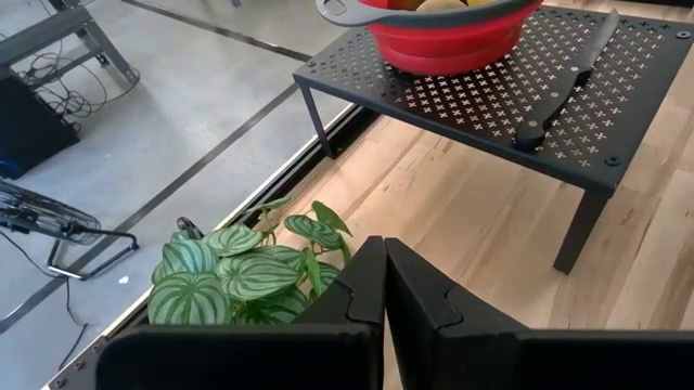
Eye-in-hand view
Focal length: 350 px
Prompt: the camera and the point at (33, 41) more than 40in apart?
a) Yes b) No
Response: a

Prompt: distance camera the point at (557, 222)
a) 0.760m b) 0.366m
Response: b

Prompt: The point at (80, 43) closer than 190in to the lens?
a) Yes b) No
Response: a

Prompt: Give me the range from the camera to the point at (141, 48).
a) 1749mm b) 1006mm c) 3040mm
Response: c

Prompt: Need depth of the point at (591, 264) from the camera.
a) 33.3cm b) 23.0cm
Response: a

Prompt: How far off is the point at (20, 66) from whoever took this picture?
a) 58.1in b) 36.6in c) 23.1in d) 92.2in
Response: d

